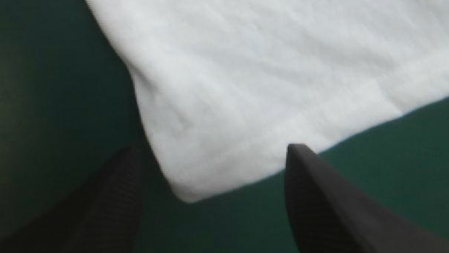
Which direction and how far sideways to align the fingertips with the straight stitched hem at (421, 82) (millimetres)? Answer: About 95 millimetres to the right, I think.
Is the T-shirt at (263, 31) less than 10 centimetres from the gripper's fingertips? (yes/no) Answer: yes
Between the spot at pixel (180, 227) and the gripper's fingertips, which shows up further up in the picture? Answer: In the picture, the gripper's fingertips appear further up.
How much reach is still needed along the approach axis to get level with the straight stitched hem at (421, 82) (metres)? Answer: 0.056 metres ahead.
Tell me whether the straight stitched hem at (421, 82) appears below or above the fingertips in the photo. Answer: In the photo, the straight stitched hem at (421, 82) is above the fingertips.
